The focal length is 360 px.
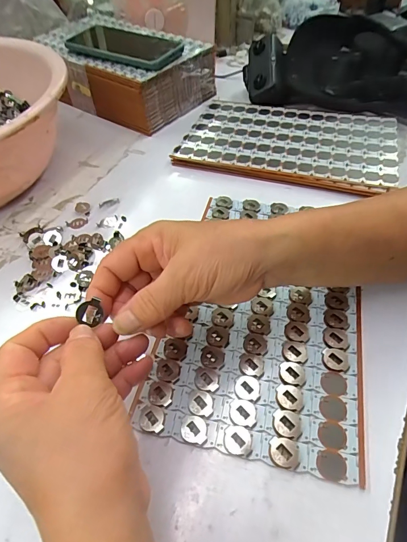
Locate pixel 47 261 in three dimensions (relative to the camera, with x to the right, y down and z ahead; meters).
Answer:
(-0.153, -0.010, 0.353)

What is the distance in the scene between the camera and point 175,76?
19.31 inches

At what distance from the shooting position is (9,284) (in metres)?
0.339

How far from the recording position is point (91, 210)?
0.402 metres

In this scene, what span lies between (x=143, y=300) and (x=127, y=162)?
297mm

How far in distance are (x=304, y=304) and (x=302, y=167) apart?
0.190m

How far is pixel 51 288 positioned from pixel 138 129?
27.9 centimetres

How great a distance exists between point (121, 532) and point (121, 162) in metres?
0.408

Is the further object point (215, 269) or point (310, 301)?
point (310, 301)

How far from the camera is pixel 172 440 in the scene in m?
0.244

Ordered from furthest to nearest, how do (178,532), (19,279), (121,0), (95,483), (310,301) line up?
(121,0) > (19,279) > (310,301) > (178,532) > (95,483)

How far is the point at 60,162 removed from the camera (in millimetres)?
466

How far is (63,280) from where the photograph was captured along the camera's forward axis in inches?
13.39

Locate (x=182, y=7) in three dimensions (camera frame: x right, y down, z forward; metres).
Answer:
(-0.037, -0.466, 0.636)

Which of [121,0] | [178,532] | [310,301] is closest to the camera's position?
[178,532]

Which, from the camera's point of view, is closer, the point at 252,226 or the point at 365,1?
the point at 252,226

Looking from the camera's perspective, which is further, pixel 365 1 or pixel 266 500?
pixel 365 1

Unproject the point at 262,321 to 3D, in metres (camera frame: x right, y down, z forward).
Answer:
(0.048, 0.041, 0.295)

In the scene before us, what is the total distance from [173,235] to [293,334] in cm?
12.9

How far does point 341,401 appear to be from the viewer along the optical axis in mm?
253

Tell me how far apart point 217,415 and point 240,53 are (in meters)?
0.692

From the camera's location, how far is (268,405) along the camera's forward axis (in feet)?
0.833

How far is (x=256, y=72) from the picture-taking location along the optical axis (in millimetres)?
524
